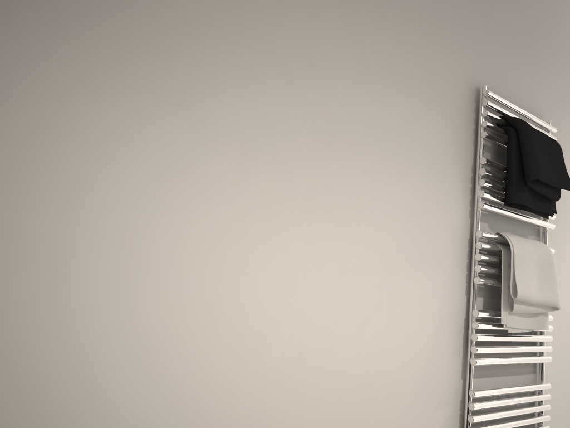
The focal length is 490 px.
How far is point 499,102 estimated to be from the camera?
1608 mm

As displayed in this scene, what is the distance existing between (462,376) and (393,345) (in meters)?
0.34

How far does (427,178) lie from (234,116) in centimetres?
65

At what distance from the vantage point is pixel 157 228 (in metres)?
0.91

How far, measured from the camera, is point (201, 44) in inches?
38.8

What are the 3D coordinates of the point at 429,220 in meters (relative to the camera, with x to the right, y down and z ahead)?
(0.41, 0.06, 1.40)

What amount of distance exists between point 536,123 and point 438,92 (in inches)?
23.5

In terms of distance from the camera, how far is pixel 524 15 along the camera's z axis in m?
1.82

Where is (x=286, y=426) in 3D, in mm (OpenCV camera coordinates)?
(4, 491, 1059)

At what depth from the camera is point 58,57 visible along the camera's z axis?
819mm

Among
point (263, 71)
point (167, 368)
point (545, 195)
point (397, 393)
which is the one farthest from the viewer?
point (545, 195)

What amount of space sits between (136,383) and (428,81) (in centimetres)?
111

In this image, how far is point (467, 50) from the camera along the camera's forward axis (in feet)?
5.16

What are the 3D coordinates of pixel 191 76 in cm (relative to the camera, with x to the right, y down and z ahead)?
(-18, -24, 97)

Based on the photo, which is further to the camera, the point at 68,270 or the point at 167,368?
the point at 167,368

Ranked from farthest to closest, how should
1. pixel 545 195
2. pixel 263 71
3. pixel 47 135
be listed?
pixel 545 195 → pixel 263 71 → pixel 47 135

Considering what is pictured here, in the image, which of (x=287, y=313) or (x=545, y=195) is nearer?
(x=287, y=313)

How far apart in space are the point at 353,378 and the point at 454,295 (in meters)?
0.45

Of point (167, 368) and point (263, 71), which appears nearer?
point (167, 368)

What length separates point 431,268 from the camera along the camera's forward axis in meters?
1.40

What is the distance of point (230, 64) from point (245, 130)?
140mm

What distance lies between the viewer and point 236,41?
1038mm

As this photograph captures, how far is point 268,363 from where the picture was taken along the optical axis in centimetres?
104
